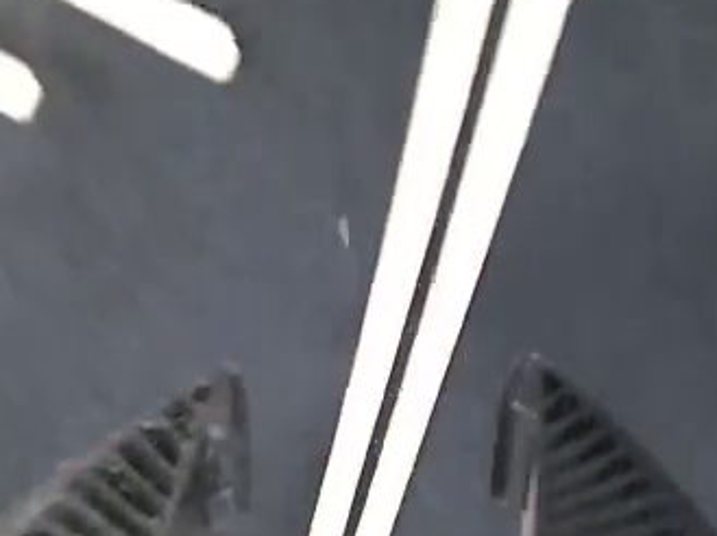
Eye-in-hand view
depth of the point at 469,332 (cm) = 16.4
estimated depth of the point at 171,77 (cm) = 14.5
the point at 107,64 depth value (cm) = 14.4
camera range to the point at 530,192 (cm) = 15.5
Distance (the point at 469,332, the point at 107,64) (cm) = 7.1
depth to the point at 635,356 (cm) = 16.8
